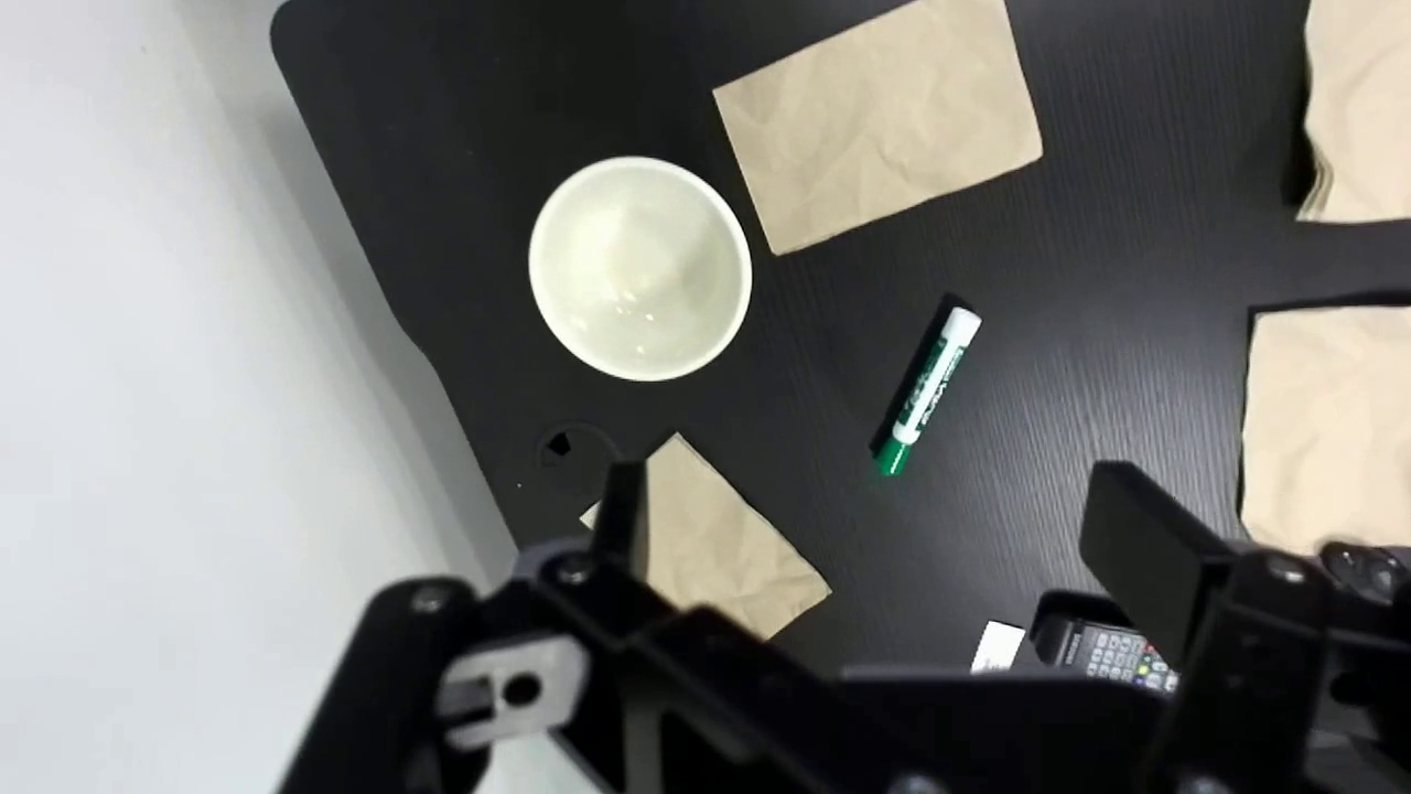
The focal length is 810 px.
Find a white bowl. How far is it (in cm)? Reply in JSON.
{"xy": [638, 268], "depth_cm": 50.5}
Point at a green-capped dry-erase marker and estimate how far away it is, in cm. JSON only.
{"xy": [930, 392], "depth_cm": 51.2}
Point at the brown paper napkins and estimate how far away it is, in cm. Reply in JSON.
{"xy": [883, 121], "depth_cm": 46.6}
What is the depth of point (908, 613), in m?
0.589
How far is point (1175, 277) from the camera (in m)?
0.477
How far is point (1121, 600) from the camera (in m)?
0.145
